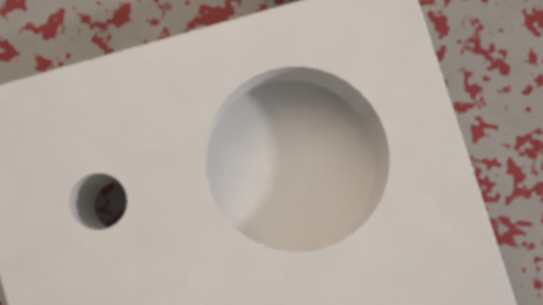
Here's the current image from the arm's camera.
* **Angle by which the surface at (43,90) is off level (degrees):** 0 deg
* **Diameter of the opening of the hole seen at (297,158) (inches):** 1.7 inches
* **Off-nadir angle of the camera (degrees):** 8 deg
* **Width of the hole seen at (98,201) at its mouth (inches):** 0.5 inches
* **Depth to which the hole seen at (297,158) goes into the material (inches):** 0.5 inches
